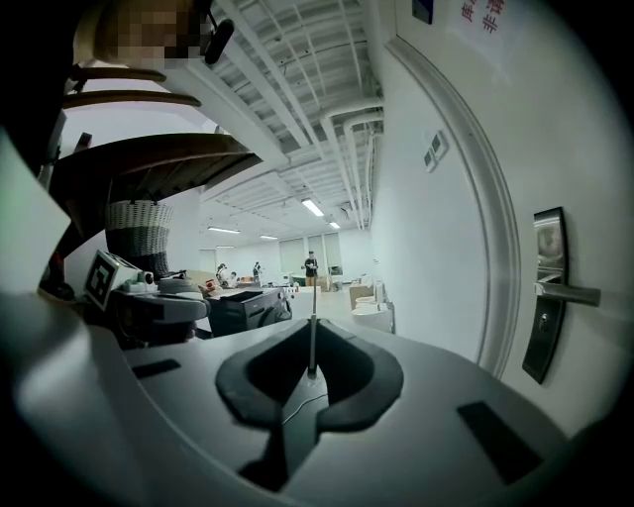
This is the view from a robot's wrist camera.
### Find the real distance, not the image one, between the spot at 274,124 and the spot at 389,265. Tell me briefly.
The distance is about 2.45 m.

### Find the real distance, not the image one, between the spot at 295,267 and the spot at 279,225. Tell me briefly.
The distance is about 1.37 m.

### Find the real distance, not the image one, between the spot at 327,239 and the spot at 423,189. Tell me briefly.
The distance is about 4.05 m.

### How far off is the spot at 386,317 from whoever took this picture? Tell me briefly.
Looks like 2.06 m.

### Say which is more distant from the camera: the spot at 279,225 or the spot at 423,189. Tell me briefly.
The spot at 279,225 is further away.

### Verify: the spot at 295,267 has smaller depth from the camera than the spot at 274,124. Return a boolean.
false

